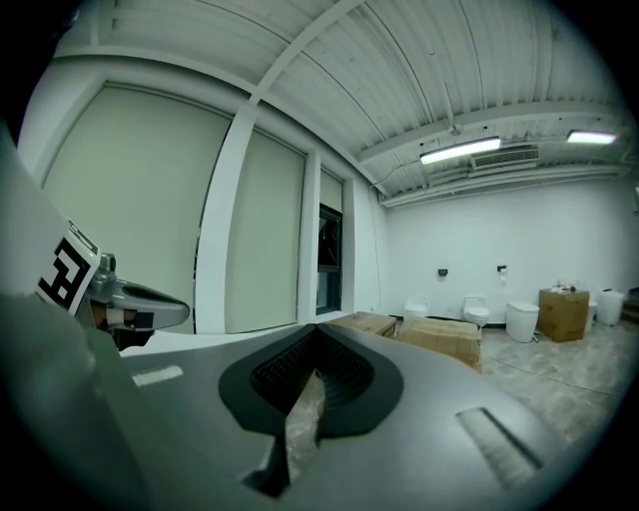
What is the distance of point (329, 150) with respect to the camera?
6.093 feet

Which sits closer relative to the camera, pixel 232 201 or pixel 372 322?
pixel 232 201

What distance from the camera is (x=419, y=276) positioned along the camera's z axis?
2.528m

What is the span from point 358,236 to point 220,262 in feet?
5.904

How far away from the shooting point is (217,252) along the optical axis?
953mm

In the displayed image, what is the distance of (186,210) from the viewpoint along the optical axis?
91.8 centimetres

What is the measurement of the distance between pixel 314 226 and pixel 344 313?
4.158 feet

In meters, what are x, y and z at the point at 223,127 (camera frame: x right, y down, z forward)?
(-0.930, -1.231, 1.076)

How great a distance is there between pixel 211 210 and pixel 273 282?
826 millimetres

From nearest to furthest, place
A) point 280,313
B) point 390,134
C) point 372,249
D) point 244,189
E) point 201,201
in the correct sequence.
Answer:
point 201,201 → point 244,189 → point 280,313 → point 390,134 → point 372,249

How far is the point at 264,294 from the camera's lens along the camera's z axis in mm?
1321

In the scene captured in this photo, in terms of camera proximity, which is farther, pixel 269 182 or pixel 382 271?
pixel 382 271

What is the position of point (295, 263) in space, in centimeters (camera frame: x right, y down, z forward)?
(-24.7, 11.8, 159.1)

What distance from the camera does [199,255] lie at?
34.17 inches

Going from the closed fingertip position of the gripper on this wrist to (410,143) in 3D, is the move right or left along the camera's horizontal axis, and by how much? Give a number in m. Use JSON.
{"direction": "right", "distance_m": 1.182}

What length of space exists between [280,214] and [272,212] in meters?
0.091

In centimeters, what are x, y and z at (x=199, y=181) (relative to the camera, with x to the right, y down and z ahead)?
(-97.2, -58.7, 97.9)

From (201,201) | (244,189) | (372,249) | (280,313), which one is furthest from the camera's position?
(372,249)

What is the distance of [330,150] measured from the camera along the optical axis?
1.875 m

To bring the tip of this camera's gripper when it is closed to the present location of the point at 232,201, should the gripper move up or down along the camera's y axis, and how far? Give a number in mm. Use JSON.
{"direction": "up", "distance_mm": 452}

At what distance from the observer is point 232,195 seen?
3.413 feet

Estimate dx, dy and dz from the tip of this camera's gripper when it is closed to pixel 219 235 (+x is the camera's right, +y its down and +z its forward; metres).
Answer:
(-0.702, -0.181, 0.861)

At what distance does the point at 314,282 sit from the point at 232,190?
112.2 cm

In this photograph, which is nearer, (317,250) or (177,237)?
(177,237)

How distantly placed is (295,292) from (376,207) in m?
2.245

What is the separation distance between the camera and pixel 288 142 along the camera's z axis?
1562mm

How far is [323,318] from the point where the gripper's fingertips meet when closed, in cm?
178.6
